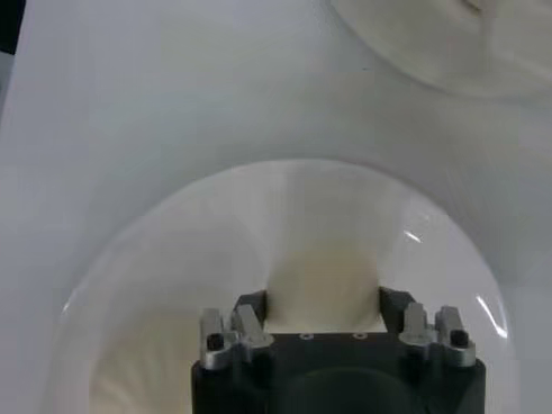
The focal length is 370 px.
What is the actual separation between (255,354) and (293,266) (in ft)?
0.338

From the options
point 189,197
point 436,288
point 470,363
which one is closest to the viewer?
point 470,363

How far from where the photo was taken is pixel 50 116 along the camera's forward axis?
24.3cm

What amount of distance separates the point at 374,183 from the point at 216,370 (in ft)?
0.498

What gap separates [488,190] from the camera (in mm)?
273

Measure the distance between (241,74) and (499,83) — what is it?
6.85 inches

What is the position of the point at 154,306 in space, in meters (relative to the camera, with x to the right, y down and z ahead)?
(-0.076, 0.063, 0.241)

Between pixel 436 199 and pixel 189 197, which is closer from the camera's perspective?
pixel 189 197

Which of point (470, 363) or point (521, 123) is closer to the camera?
point (470, 363)

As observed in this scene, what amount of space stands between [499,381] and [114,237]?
29.3 centimetres

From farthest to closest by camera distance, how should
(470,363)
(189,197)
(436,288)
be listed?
(436,288) > (189,197) > (470,363)

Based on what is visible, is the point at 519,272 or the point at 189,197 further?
the point at 519,272

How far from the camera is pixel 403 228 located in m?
0.250

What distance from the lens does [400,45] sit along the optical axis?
247 millimetres

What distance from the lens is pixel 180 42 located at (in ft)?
0.823

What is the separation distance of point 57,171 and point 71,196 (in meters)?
0.017

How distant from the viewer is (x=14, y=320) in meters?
0.243

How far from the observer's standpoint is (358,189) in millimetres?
242

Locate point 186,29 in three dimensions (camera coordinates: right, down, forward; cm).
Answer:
(-5.9, -11.6, 25.1)

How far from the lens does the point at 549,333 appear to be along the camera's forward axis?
0.281 meters

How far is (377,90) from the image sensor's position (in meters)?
0.264

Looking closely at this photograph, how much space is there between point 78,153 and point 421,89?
9.36 inches

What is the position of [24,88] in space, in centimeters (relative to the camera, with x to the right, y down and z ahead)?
(-15.3, -7.2, 24.2)
